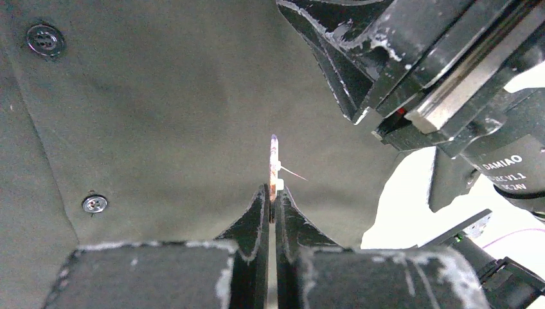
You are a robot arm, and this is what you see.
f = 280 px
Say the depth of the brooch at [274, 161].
13.2 centimeters
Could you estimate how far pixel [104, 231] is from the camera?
18.0 centimeters
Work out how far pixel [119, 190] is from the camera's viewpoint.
17.1 centimeters
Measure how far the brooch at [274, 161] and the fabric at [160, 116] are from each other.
7.5 centimeters
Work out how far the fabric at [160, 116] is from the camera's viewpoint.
15.9 centimeters
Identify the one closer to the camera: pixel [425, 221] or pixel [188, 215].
pixel [188, 215]
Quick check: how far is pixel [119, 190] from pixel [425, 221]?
39.6 centimeters
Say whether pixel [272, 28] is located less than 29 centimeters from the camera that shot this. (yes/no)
yes
